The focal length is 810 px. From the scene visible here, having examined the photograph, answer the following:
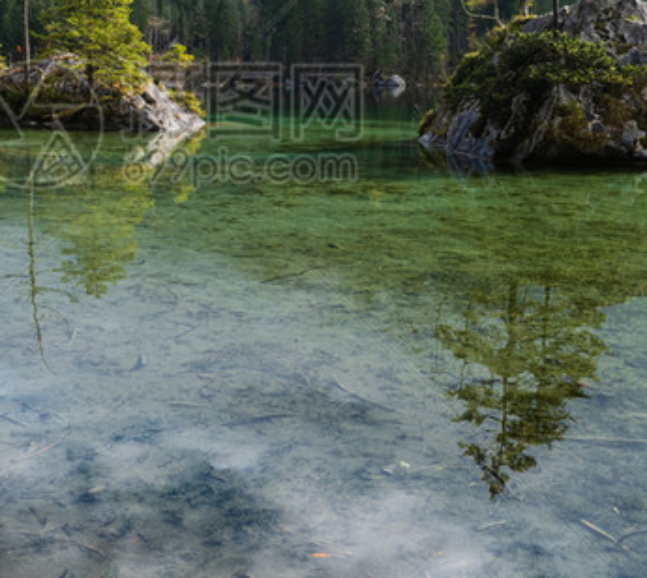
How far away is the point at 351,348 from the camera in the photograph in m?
5.72

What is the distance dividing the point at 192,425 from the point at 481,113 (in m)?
17.8

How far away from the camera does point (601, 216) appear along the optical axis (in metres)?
11.9

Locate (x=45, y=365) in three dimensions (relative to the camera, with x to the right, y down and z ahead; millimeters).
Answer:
(-1721, 464, 4988)

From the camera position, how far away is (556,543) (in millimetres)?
3541

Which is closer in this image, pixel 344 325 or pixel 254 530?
pixel 254 530

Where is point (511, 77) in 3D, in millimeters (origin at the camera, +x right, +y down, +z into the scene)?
(4420, -5178, 20203)

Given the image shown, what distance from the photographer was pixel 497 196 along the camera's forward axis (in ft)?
44.8

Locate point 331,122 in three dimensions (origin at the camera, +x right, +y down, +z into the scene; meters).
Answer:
(0.26, -7.47, 36.33)

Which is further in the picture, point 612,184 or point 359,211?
point 612,184

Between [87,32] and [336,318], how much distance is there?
24.4m

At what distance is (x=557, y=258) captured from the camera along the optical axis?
8.96 metres

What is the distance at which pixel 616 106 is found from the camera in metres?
18.7

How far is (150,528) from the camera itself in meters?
3.34

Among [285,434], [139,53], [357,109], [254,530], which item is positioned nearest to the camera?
[254,530]

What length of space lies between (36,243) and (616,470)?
6400 millimetres

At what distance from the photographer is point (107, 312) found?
20.3 feet

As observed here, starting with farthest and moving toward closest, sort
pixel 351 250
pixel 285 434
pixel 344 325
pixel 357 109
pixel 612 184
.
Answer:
pixel 357 109
pixel 612 184
pixel 351 250
pixel 344 325
pixel 285 434

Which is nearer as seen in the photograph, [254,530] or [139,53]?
[254,530]

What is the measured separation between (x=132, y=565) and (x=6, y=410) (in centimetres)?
158

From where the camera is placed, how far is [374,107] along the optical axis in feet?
163

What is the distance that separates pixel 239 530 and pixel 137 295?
3.63 metres

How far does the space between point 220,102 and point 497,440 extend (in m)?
48.7
